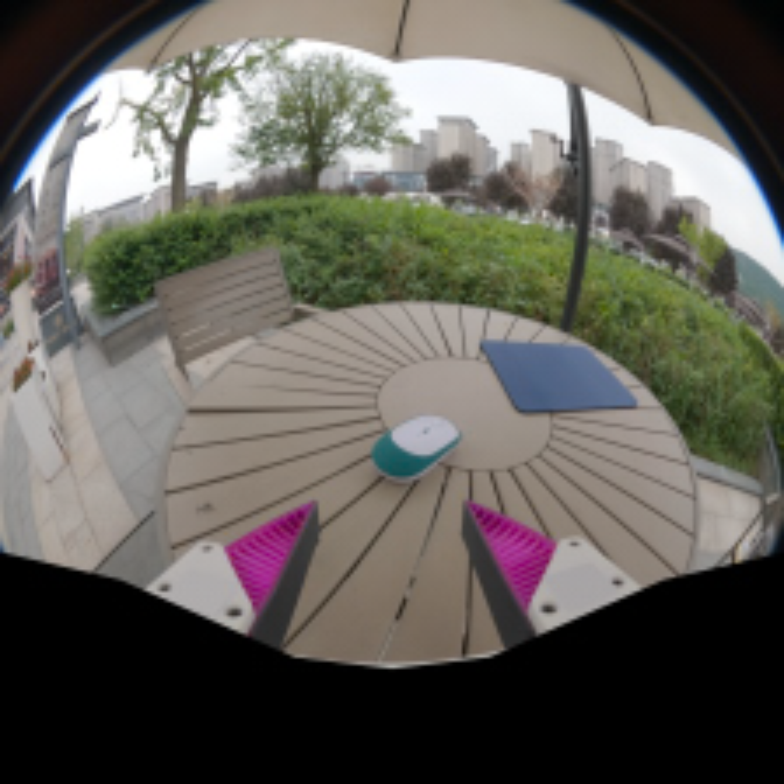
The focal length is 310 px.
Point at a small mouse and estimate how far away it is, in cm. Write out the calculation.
Location: (418, 446)
Opposite edges: (400, 429), (432, 466)
Span in pixels = sqrt((432 - 400)**2 + (466 - 429)**2) = 49 px
Physical span ~ 4.9 cm
Distance = focal length * physical span / span in pixels = 310 * 4.9 / 49 = 31.0 cm
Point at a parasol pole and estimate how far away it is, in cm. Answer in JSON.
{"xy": [582, 183], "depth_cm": 63.2}
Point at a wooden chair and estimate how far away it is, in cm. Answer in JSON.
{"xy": [232, 306], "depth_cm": 88.5}
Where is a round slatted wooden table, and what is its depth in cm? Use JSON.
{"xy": [281, 439], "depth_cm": 33.0}
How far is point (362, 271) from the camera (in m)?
2.127
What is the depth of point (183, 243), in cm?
232.8
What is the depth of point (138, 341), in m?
2.030
